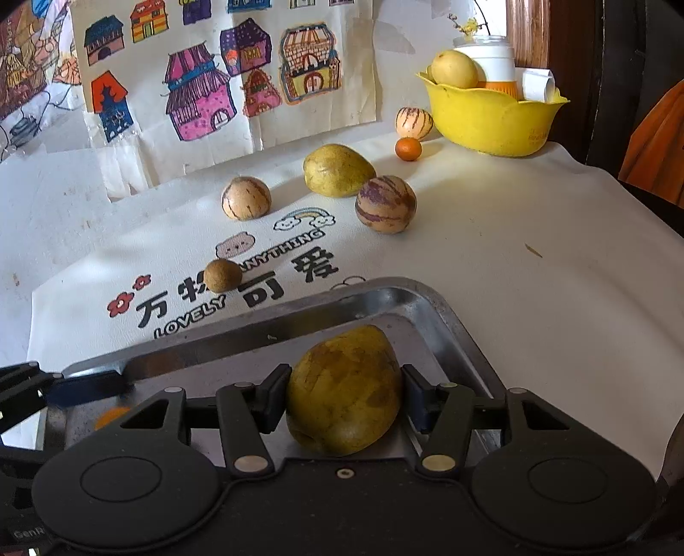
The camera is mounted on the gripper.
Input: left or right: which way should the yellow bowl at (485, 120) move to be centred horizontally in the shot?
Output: Left
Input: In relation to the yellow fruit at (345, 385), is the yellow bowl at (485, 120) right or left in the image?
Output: Right
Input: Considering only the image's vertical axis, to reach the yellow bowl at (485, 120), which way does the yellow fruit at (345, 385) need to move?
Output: Up
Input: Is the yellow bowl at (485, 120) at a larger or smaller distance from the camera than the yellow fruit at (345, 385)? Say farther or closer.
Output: Farther
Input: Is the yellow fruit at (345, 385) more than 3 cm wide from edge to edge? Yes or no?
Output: Yes
